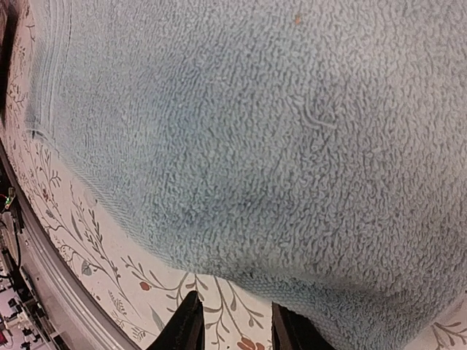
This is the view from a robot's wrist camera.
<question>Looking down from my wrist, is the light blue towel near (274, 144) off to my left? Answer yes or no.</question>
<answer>no</answer>
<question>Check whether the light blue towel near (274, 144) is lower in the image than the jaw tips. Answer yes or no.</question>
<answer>no</answer>
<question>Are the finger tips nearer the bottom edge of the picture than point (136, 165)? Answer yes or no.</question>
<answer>yes</answer>
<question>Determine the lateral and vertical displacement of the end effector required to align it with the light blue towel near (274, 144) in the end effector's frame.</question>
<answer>1.0 cm right, then 6.5 cm up</answer>
